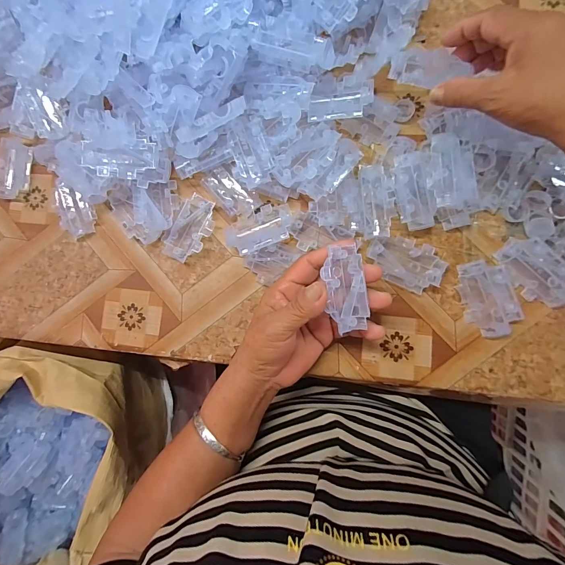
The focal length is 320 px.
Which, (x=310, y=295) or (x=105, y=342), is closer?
(x=310, y=295)

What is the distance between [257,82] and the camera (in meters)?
0.30

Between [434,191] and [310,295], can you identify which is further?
[434,191]

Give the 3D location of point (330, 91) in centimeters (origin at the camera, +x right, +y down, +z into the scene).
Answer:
(4.7, -19.0, 30.8)

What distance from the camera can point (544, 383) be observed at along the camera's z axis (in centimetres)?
32.1

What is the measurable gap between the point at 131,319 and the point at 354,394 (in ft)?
0.84

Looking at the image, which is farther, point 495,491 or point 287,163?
point 495,491

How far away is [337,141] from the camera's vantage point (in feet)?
0.97

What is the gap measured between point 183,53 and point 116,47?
0.223ft

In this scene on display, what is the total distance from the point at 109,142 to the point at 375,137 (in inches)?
10.05

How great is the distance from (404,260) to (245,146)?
188mm

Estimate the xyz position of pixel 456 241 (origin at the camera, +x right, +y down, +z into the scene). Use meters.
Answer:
(0.164, -0.041, 0.320)

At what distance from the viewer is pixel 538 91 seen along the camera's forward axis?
0.21m

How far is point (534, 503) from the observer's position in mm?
839

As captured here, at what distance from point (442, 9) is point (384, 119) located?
0.14 metres

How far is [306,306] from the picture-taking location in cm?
24.9

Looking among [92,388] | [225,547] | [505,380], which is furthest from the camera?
[92,388]

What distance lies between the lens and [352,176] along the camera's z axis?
0.31 m

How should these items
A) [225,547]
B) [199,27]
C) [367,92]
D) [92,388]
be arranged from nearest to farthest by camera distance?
[225,547] < [199,27] < [367,92] < [92,388]

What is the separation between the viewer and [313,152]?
0.996 ft

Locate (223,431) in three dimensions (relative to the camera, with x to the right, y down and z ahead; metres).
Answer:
(-0.052, 0.127, 0.289)

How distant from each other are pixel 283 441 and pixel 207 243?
0.20 m

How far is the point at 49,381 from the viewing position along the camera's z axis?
14.87 inches
